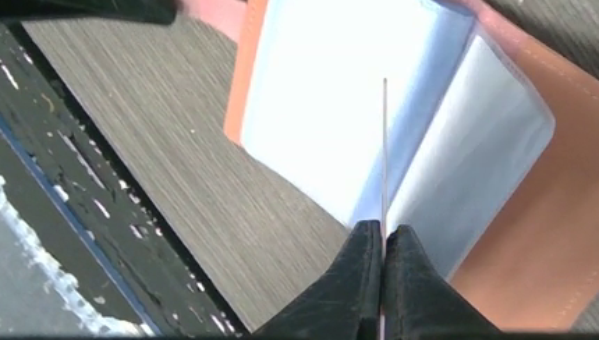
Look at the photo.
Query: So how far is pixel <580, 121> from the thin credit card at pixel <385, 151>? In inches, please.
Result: 3
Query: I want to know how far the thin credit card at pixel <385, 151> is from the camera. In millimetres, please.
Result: 212
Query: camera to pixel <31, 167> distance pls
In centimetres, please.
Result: 37
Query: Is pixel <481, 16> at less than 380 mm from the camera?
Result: Yes.
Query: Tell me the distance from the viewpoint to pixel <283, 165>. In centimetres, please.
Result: 24
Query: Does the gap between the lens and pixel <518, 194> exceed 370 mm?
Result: No.
